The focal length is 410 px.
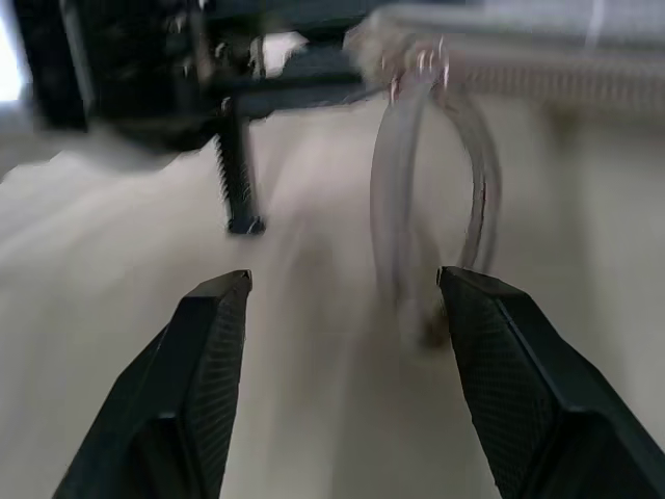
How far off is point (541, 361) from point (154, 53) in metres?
0.103

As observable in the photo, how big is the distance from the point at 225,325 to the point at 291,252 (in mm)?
97

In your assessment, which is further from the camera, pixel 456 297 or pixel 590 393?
pixel 456 297

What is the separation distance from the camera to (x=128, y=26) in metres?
0.092

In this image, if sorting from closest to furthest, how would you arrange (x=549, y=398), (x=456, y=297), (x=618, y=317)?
(x=549, y=398)
(x=456, y=297)
(x=618, y=317)

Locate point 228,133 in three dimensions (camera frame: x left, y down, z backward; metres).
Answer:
(0.030, -0.035, -0.125)

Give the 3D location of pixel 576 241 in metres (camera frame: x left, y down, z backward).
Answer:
(-0.087, -0.003, -0.142)

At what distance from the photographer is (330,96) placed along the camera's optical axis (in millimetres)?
109

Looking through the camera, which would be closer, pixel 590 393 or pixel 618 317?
pixel 590 393

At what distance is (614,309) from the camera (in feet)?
0.409

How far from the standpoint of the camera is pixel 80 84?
0.095 metres

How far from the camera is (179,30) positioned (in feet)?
0.320

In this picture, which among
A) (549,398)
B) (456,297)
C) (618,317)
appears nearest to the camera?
(549,398)

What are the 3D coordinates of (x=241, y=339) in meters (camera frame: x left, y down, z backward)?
(0.018, 0.019, -0.087)

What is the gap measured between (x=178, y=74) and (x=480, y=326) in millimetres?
91

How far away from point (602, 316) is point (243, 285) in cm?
10.9

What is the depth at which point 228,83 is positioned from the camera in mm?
114

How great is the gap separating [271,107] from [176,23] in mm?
32

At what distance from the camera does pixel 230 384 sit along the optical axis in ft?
0.249

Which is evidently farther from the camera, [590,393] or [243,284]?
[243,284]

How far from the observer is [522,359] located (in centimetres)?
6.3

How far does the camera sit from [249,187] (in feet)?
0.469

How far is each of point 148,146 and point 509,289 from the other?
0.324ft
